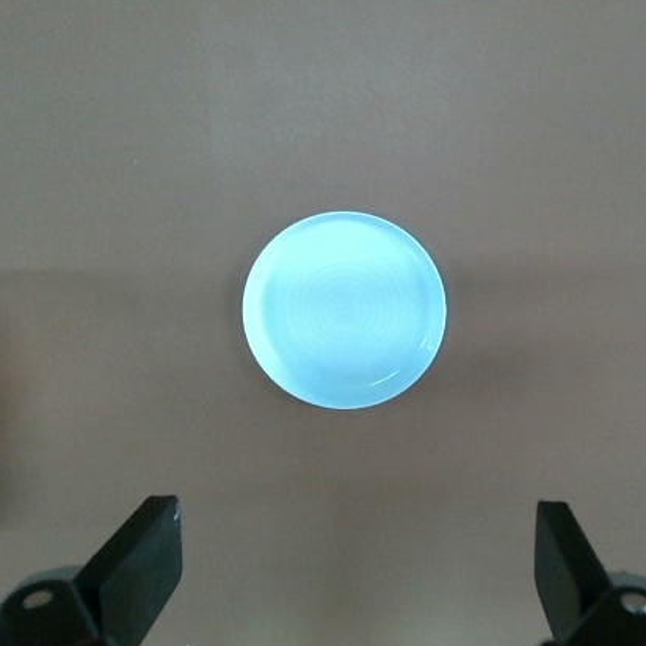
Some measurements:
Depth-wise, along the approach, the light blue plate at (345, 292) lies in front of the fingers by 16.0 inches.
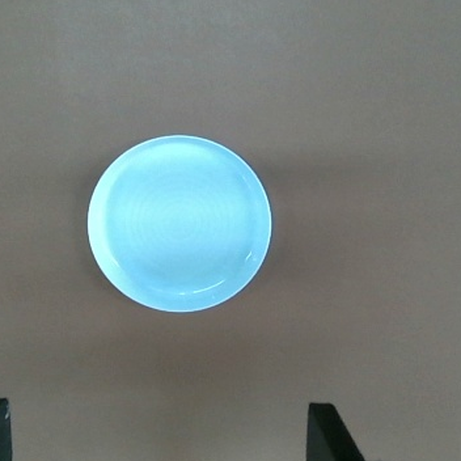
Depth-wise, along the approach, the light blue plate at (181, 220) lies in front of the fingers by 14.4 inches.
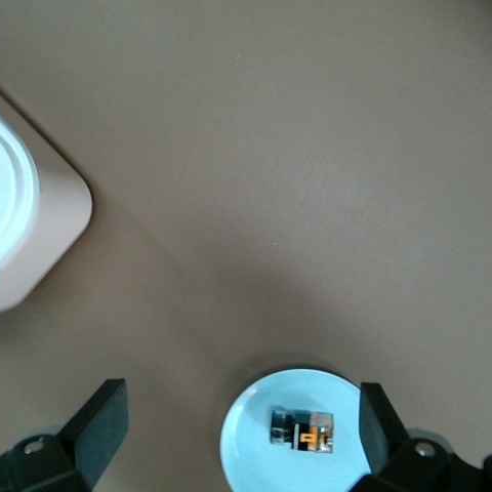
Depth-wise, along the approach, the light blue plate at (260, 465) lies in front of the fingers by 10.3 inches.
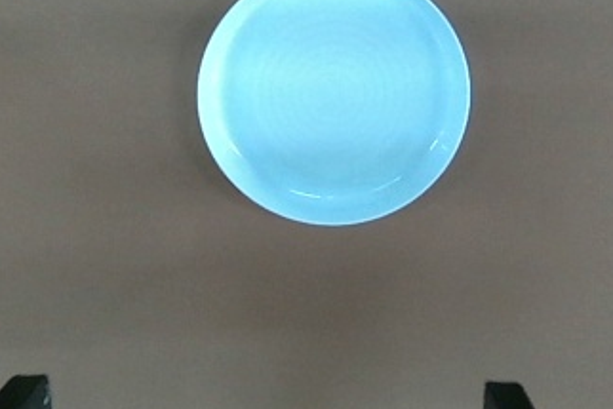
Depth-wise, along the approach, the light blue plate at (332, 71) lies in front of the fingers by 13.9 inches.
